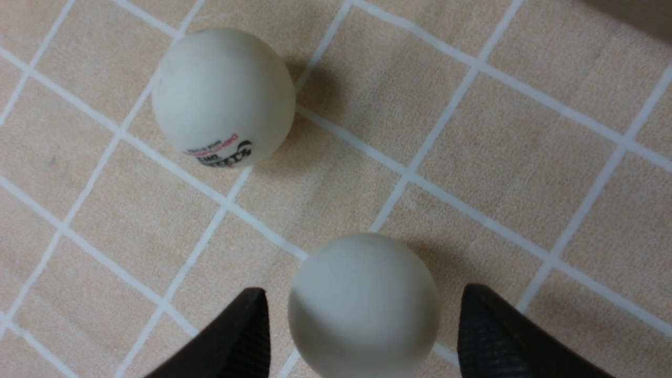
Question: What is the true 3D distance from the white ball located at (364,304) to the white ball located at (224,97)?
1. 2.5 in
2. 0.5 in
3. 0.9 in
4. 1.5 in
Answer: 1

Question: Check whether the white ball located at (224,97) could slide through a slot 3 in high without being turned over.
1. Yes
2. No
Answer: 1

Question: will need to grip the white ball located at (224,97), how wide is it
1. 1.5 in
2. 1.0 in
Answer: 1

